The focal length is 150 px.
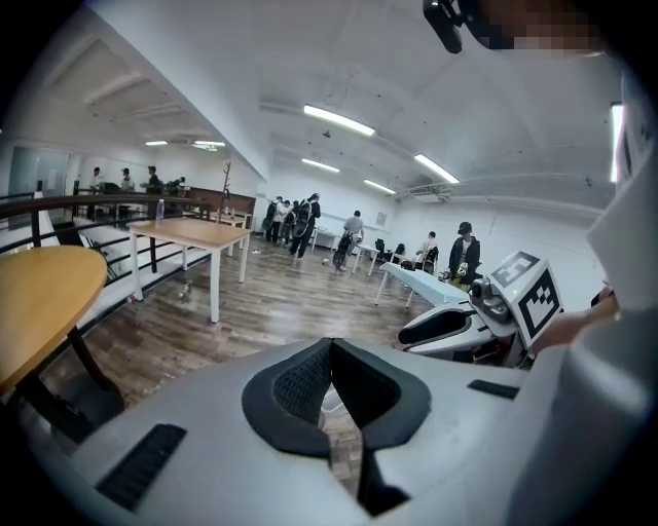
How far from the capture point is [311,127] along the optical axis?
3.247 metres

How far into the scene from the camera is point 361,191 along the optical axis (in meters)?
5.817

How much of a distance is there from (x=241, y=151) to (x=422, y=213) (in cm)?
589.1

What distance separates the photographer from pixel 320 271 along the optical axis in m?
3.515

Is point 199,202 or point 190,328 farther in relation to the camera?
point 199,202

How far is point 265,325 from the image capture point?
1.408m

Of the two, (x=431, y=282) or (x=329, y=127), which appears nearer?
(x=431, y=282)

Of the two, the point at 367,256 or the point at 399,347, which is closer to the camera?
the point at 399,347

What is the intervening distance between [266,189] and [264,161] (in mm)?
1158

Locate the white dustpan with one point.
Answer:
(329, 404)

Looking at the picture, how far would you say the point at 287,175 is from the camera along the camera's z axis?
206.01 inches

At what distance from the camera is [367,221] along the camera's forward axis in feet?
20.054

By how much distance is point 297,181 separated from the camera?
17.561 ft

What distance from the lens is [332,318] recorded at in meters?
1.862

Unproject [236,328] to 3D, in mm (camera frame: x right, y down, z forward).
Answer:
(-853, 601, 1232)

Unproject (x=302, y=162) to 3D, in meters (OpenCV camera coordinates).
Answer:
(-1.044, -3.757, 5.207)

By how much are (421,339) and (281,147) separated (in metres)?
5.777

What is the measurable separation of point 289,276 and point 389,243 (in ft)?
16.968
